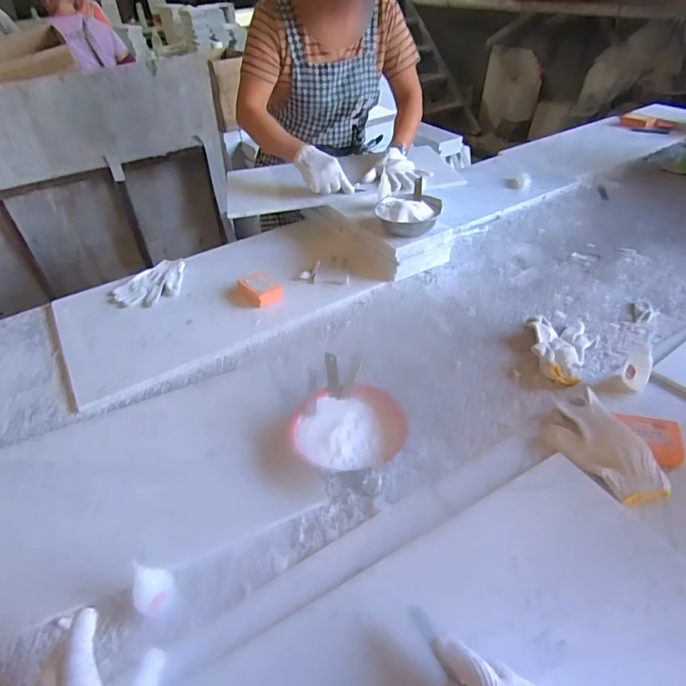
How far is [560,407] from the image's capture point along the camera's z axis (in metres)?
0.723

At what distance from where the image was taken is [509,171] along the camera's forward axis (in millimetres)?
1401

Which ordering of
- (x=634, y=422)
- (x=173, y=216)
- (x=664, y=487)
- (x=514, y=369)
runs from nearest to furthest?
(x=664, y=487), (x=634, y=422), (x=514, y=369), (x=173, y=216)

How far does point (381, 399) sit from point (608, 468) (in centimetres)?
32.1

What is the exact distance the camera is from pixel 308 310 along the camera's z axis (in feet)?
3.255

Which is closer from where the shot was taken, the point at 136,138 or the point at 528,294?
the point at 528,294

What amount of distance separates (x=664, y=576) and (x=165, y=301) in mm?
966

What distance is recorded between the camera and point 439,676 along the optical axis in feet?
1.480

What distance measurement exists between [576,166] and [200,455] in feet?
4.447

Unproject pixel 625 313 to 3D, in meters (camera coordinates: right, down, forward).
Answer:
(0.532, -0.056, 0.912)

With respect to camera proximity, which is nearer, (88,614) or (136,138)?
(88,614)

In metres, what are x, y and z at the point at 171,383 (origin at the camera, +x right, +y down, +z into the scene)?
(-0.306, 0.073, 0.861)

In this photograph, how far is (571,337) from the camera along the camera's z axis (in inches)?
33.58

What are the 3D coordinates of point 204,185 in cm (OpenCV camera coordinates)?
(-55.1, -63.0, 192.8)

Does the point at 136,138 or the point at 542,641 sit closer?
the point at 542,641

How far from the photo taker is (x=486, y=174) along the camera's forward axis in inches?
54.75

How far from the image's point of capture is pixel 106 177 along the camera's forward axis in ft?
5.630

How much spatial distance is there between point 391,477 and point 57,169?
1.564 metres

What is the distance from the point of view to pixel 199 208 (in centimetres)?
201.0

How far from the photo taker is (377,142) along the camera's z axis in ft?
5.343

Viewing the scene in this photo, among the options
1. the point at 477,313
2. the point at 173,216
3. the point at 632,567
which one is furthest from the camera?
the point at 173,216

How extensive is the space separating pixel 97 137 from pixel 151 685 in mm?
1668

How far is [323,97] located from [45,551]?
3.922ft
